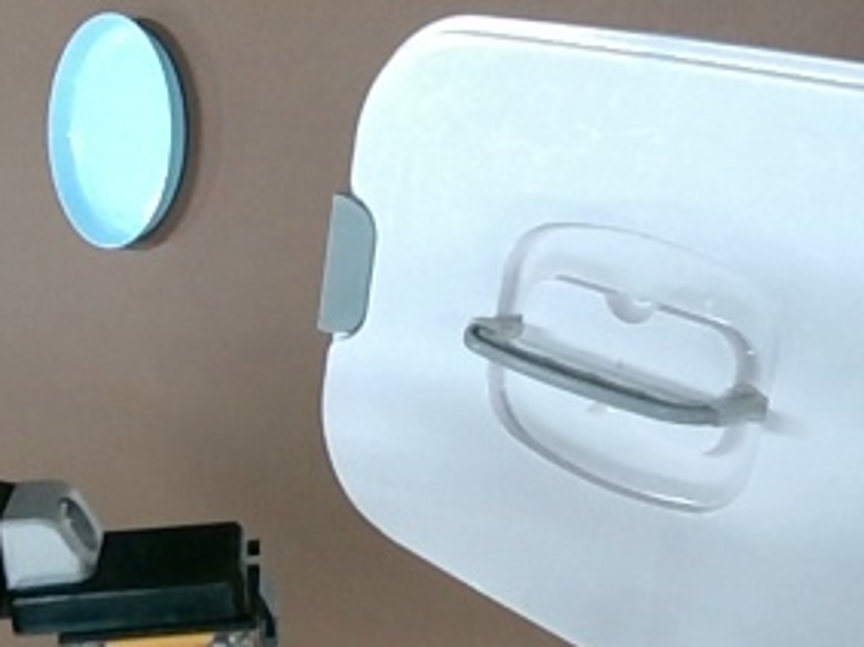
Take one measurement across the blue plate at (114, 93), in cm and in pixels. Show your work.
Physical span ≈ 18.1 cm
Opposite edges: (119, 16), (119, 245)
Span in the image = 245 - 16 = 229 px
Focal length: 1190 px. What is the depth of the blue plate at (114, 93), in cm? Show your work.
Depth = focal length · physical span / span in the image = 1190 · 18.1 / 229 = 94.1 cm
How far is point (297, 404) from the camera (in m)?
0.831
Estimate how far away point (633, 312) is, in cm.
44.2
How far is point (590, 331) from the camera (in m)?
0.457
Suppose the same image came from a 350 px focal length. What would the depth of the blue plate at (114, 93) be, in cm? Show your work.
Depth = focal length · physical span / span in the image = 350 · 18.1 / 229 = 27.7 cm
